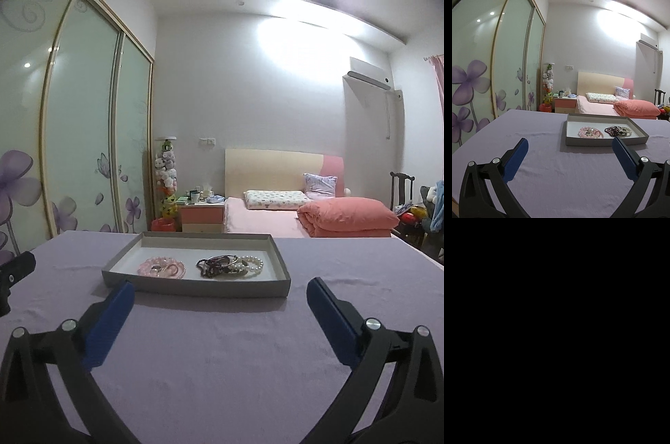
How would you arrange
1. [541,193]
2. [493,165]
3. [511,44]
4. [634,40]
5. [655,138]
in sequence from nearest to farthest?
[493,165] → [541,193] → [655,138] → [511,44] → [634,40]

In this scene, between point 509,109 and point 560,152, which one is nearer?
point 560,152

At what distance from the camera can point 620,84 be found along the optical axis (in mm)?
2144

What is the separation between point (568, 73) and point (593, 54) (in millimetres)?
758

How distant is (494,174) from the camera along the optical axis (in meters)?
0.050

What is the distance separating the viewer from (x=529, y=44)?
140.9 cm

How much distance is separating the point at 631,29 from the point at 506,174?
3.353m

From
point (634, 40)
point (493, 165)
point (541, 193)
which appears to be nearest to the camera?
point (493, 165)

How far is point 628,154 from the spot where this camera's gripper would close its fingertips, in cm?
7.7

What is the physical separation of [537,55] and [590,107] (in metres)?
1.504

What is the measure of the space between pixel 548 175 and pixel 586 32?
268.1 centimetres

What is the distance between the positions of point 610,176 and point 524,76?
1.611 m

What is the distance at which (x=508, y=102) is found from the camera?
1142 millimetres

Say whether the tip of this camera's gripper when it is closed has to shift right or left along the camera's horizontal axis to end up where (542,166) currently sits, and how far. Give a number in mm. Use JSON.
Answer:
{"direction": "left", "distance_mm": 61}

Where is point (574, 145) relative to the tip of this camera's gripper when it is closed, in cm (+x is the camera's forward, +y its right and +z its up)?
(17.7, 2.8, -7.8)

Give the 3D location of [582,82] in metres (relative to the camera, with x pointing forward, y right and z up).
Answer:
(2.226, 0.475, 0.595)

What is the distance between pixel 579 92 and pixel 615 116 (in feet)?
6.120

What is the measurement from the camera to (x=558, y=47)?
208.7 cm

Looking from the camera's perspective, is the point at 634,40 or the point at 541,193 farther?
the point at 634,40

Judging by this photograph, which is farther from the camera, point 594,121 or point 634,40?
point 634,40

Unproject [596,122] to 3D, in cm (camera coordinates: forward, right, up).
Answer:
(46.9, 16.9, -6.6)

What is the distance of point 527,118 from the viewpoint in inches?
19.46

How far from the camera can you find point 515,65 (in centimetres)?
121.2

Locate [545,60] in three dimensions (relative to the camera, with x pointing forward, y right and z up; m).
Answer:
(2.195, -0.380, 1.112)

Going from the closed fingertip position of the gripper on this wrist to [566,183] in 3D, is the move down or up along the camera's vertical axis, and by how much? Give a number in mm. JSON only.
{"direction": "down", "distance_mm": 126}

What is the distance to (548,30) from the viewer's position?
6.407ft

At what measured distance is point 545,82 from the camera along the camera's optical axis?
7.096 ft
